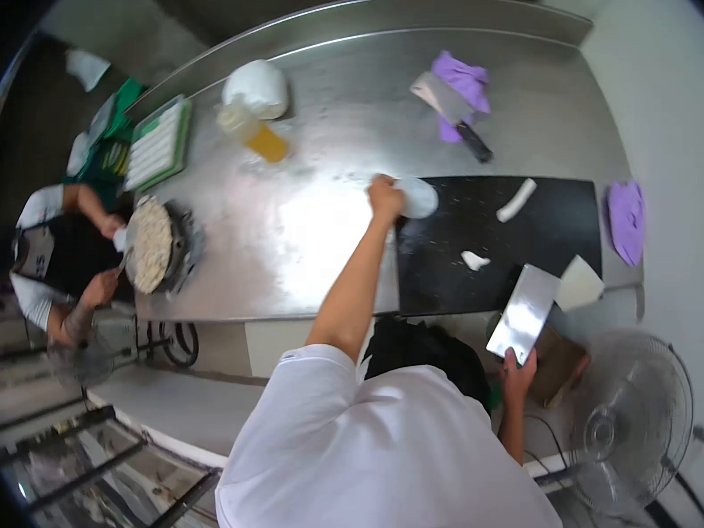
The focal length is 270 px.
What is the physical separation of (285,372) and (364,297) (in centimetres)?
16.8

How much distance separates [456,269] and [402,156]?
29.1 centimetres

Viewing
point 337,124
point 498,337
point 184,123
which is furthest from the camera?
point 184,123

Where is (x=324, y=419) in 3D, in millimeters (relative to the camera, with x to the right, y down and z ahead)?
(-29, 151, 235)

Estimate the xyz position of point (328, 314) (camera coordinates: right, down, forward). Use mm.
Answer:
(-33, 70, 377)

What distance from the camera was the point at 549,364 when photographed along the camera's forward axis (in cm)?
87.6

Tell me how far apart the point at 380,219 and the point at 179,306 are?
72.6 centimetres

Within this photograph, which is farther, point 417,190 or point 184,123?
point 184,123

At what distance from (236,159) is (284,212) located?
25.1 cm

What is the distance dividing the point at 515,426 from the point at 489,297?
293 millimetres

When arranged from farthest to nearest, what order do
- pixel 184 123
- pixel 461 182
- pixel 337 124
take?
pixel 184 123 → pixel 337 124 → pixel 461 182

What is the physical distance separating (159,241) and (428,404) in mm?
795

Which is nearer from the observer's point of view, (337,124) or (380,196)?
(380,196)

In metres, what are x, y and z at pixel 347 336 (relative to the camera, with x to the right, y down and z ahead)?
(-0.007, 0.101, 0.376)

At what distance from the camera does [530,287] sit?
19.07 inches

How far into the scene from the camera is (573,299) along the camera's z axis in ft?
1.563

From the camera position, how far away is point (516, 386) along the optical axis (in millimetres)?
419

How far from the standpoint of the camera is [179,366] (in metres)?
1.663

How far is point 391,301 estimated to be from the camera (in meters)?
0.608

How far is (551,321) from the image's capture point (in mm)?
988

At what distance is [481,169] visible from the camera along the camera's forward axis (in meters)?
0.567

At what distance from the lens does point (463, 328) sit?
1.310 meters
